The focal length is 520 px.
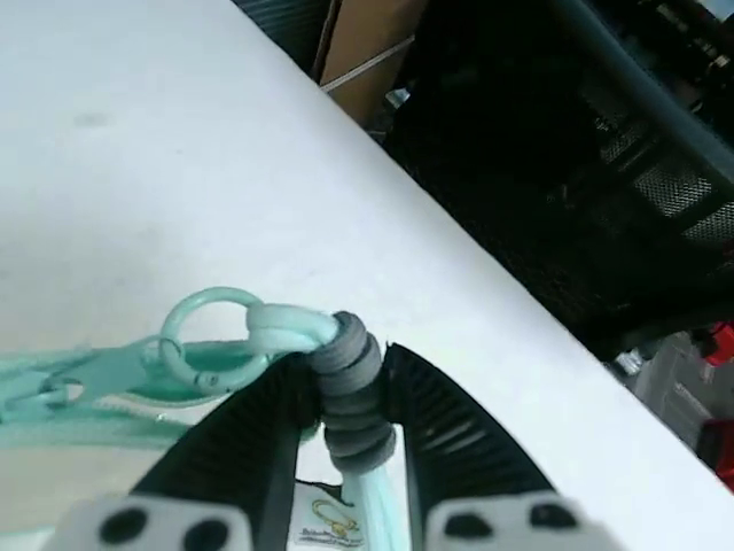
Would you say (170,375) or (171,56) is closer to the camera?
(170,375)

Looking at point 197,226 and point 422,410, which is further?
point 197,226

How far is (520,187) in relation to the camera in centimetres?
58.1

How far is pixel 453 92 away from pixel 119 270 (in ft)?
1.27

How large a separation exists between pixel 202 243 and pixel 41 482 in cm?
17.3

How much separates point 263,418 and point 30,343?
0.26 m

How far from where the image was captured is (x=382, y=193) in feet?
1.54

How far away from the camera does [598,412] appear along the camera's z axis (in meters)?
0.45

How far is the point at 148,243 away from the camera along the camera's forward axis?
35.3 centimetres

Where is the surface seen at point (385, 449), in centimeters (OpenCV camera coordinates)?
(0.2, 4.4, 13.0)

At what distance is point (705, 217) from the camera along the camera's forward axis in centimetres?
45.7

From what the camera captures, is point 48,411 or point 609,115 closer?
point 48,411

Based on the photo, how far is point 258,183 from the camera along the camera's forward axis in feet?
1.37

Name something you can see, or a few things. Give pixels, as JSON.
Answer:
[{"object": "little teal ring", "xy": [169, 333]}]

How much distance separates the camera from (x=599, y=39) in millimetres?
395

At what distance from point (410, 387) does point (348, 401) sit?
0.054ft

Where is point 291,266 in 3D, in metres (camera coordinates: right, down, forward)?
(-0.066, -0.007, 0.392)

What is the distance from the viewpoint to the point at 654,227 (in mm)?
510
